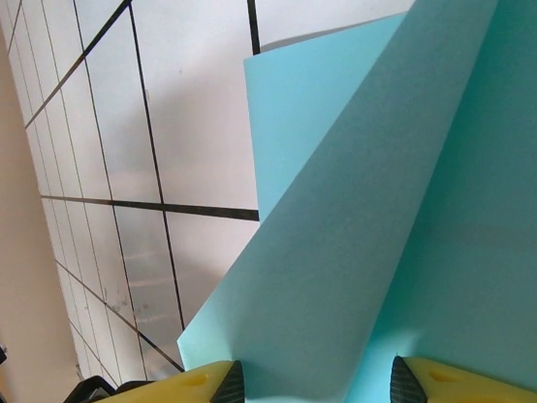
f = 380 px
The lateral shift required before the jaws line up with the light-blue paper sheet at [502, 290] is 3.5 cm to the right.
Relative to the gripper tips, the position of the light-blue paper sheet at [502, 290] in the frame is higher.
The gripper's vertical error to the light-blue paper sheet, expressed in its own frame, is 3.0 cm up.
